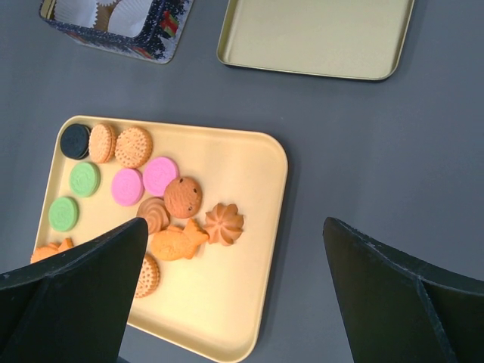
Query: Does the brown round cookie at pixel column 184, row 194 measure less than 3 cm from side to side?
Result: no
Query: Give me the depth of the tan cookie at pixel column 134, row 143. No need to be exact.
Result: 34 cm
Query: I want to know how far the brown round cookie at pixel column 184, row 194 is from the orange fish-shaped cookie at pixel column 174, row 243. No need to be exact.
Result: 5 cm
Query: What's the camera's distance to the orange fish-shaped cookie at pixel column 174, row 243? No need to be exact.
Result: 31 cm
